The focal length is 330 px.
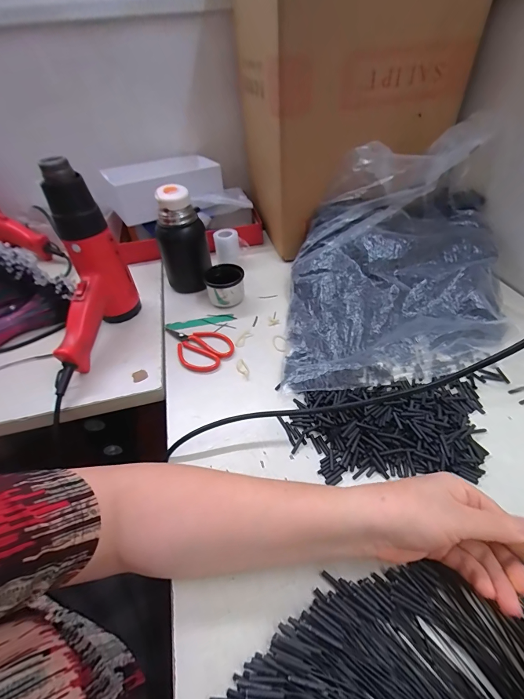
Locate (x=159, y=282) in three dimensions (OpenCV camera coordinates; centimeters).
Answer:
(-19.6, -12.8, 63.0)

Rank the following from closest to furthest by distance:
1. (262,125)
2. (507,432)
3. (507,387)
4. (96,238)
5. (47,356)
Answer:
(507,432)
(507,387)
(96,238)
(47,356)
(262,125)

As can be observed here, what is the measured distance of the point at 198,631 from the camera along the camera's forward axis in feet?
0.88

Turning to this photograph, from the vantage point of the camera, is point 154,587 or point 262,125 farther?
point 262,125

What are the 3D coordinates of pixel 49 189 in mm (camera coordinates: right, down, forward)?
(-281, -212, 435)

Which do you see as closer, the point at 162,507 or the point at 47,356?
the point at 162,507

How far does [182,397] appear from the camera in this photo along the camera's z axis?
0.44 m

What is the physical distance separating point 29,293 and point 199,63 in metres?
0.66

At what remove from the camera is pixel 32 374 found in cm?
51.8

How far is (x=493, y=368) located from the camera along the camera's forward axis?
43.4 cm

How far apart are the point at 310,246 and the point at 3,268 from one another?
514 mm

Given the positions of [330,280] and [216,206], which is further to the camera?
[216,206]

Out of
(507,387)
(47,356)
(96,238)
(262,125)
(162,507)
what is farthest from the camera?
(262,125)

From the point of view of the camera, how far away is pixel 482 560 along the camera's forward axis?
0.26 meters

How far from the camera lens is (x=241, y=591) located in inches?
11.23

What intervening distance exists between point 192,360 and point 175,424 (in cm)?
10.7

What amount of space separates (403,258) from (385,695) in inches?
19.57

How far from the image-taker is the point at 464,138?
491 millimetres

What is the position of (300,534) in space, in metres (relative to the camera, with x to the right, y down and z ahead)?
(0.030, 0.146, 0.260)

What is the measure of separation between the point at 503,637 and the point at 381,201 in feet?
1.79

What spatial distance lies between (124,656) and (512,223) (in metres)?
0.80

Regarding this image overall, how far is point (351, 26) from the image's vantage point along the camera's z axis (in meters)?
0.44

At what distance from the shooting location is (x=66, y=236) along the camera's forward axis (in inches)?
19.18
